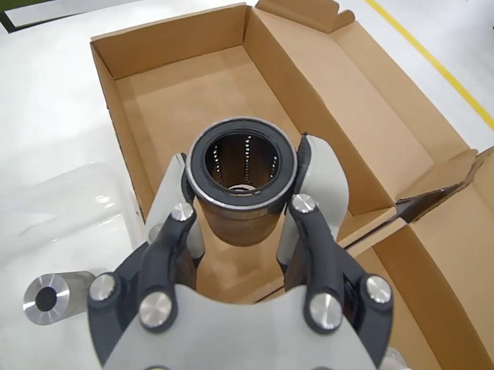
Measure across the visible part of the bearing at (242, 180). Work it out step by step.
True span ≈ 5.1 cm
Endpoints: (199, 201), (297, 155)
Span in the image = √((297 - 199)² + (201 - 155)²) = 108 px
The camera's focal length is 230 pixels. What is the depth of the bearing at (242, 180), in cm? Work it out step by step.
Depth = focal length · true span / span in the image = 230 · 5.1 / 108 = 10.9 cm
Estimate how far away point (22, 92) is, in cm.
29.7
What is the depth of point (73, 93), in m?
0.304
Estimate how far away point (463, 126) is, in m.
1.192
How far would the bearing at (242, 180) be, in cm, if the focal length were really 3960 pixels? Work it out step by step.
Depth = focal length · true span / span in the image = 3960 · 5.1 / 108 = 187.0 cm
